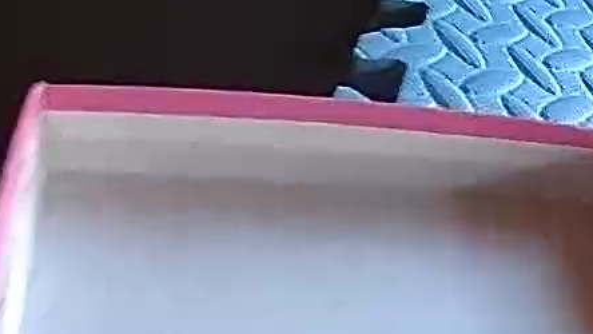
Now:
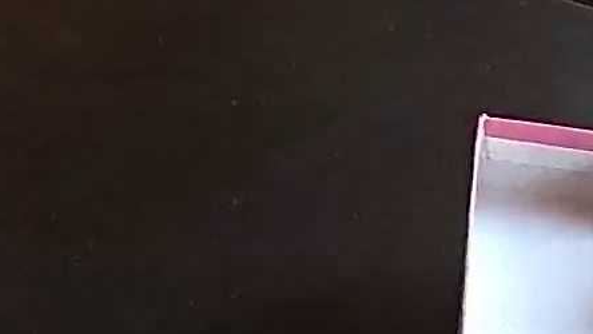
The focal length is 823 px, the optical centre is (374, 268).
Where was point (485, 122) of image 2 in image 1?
[48, 92]
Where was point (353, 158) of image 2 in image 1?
out of view
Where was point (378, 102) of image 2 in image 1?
out of view
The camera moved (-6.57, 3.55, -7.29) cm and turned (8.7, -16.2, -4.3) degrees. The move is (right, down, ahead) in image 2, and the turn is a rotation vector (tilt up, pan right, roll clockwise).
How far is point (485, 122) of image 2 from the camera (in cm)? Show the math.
Same point in image 1: (48, 92)
Lens distortion: too large to triangulate
Depth by eye ≈ 30.3 cm
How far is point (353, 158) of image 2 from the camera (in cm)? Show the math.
Same point in image 1: out of view, so can't triangulate
Depth by eye ≈ 35.7 cm
